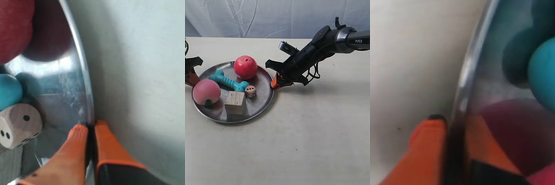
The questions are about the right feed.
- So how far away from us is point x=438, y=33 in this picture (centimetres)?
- 13.2 centimetres from the camera.
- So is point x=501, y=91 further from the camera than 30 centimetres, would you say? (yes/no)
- no
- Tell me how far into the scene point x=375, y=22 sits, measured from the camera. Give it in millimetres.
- About 119 millimetres from the camera.
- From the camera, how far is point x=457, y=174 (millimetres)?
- About 104 millimetres from the camera.
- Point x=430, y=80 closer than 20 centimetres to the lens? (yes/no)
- yes
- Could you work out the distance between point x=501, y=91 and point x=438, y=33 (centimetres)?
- It's about 3.4 centimetres.
